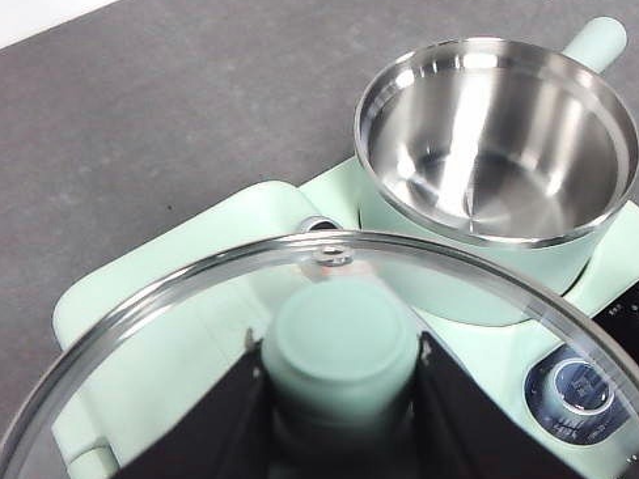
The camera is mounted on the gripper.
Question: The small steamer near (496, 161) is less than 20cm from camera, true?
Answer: no

